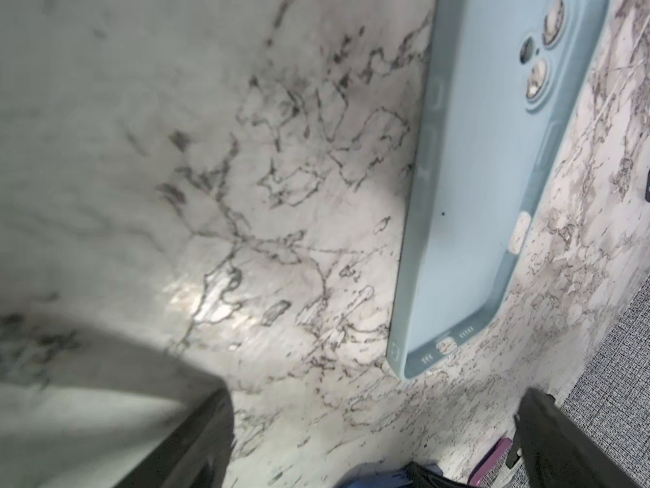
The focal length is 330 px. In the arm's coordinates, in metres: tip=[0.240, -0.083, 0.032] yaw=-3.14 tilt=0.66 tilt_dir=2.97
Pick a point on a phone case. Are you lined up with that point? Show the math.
Phone case: pixel (495, 118)
Where the gripper would land, going straight down: (319, 343)
Error right in the picture ≈ 0.076 m
Error up in the picture ≈ 0.059 m
Picture right, in the arm's axes = (cos(yaw), sin(yaw)) = (cos(-3.14), sin(-3.14)) = (-1.000, -0.002)
Picture up, in the arm's axes = (-sin(yaw), cos(yaw)) = (0.002, -1.000)
Move = error right × picture right + error up × picture up = 0.076 × (-1.000, -0.002) + 0.059 × (0.002, -1.000) = (-0.076, -0.059) m
Target = tip + move = (0.240, -0.083) + (-0.076, -0.059) = (0.164, -0.142) m
Length of the move = √((-0.076)² + (-0.059)²) = 0.096 m
Lined up (within 0.02 m)? 0.096 ≥ 0.02, so no
